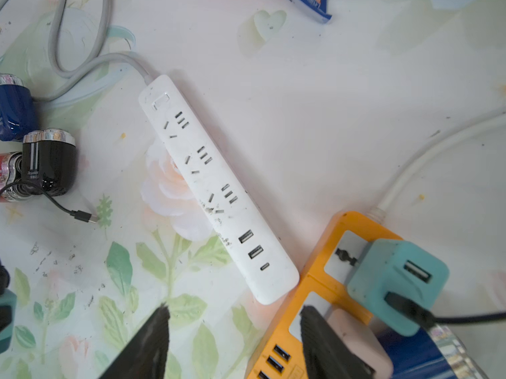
Q1. Suppose the arm on whichever side of the frame is closer handles the teal adapter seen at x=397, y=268. Is that the left-side arm?
(A) yes (B) no
A1. (B)

Q2. Starting above the white power strip, does the gripper need to move left in the image to reach the teal adapter?
(A) no (B) yes
A2. (A)

Q3. Is `depth(the white power strip) - depth(the teal adapter)` negative or positive?
(A) positive (B) negative
A3. (A)

Q4. If a cord tied at the lens exactly reached the teal adapter, would it be too short for the white power strip?
(A) no (B) yes
A4. (B)

